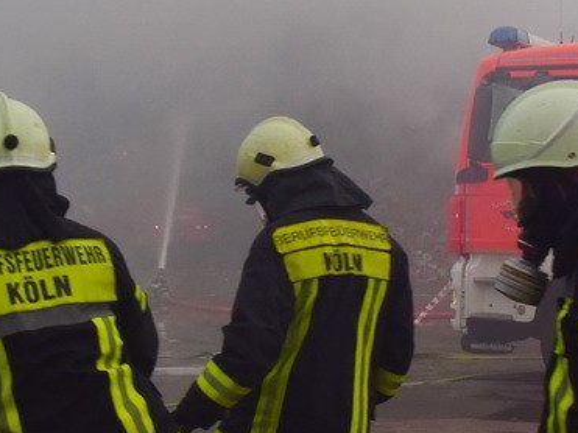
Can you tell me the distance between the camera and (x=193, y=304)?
17.7 meters

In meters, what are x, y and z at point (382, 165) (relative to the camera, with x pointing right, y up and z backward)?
(1.44, 0.77, -19.91)

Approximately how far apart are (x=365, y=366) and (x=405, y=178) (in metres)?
16.0

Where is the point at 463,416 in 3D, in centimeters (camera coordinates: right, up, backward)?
(121, -139, -890)

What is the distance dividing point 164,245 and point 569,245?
54.7 feet

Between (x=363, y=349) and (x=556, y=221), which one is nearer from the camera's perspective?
(x=556, y=221)

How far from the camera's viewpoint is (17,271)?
2815 mm

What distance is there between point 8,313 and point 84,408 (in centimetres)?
26

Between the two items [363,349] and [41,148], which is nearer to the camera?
[41,148]

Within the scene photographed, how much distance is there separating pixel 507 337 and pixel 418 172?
955cm

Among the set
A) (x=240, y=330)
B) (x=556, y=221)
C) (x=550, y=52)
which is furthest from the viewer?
(x=550, y=52)

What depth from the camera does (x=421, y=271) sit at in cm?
1823

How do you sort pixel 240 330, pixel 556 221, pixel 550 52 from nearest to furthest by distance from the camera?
pixel 556 221 < pixel 240 330 < pixel 550 52

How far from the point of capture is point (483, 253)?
10.2 m

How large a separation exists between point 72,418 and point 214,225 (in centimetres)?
1743

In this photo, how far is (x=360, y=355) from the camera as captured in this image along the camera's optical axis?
3.82 metres

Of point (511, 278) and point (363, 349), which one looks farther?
point (363, 349)

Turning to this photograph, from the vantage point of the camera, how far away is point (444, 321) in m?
16.0

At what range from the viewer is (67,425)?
110 inches

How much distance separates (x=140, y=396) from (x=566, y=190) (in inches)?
41.6

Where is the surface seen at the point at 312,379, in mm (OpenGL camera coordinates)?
(68, -474, -3739)

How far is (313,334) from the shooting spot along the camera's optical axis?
12.3ft

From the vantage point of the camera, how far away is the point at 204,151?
21.4m
